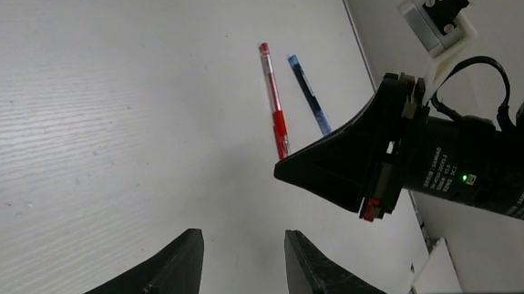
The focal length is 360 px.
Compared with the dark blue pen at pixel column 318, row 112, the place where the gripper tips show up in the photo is lower.
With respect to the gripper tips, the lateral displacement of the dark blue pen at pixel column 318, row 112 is 9.0cm right.
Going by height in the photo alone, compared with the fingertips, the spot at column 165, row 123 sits higher.
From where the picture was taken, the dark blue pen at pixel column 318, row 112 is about 47.9cm away.
